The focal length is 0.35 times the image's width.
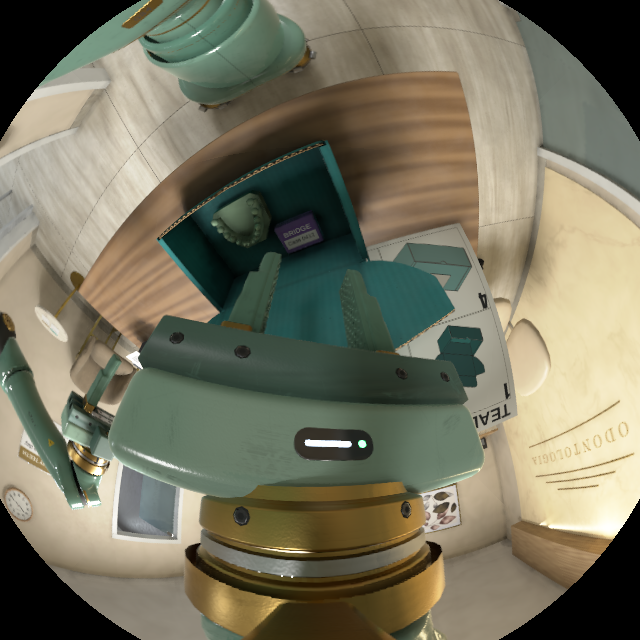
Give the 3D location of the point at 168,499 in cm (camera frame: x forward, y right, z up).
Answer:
(162.8, -188.8, -223.7)

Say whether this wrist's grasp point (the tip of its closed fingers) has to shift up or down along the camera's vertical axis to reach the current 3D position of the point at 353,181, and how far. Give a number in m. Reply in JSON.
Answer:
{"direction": "up", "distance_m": 0.146}

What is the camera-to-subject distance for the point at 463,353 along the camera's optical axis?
247mm

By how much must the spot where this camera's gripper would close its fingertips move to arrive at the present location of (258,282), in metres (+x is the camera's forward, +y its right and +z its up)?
(-0.043, -0.025, -0.013)

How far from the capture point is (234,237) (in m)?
0.266

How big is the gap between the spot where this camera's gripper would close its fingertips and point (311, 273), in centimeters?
12.0

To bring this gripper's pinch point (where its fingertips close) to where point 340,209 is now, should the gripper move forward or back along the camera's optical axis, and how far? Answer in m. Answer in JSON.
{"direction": "forward", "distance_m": 0.122}

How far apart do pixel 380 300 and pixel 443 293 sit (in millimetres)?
59

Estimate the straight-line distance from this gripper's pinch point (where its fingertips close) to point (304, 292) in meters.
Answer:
0.098

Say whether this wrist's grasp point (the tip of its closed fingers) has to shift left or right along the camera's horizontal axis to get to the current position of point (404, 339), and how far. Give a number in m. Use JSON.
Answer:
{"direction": "right", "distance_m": 0.071}

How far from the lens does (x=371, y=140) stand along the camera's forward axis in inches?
7.91

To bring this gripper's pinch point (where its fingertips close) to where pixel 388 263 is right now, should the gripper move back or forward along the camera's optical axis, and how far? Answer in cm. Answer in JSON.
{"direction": "forward", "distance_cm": 7.6}

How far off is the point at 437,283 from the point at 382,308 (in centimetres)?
5.9

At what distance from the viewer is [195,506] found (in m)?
1.784

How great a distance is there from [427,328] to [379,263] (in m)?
0.101

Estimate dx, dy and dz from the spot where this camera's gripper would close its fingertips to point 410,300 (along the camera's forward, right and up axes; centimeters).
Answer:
(3.4, 8.6, -1.5)

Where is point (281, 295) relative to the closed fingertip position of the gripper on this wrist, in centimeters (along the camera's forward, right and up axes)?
(11.1, -4.0, -0.3)

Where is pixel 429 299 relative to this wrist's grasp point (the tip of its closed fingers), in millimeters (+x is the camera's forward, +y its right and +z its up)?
(26, 101, -14)

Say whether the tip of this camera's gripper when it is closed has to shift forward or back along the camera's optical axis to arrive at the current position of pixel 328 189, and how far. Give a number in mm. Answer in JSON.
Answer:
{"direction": "forward", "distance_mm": 100}

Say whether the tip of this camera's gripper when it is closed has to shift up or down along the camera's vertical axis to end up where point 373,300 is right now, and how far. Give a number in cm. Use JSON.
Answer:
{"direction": "down", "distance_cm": 2.1}
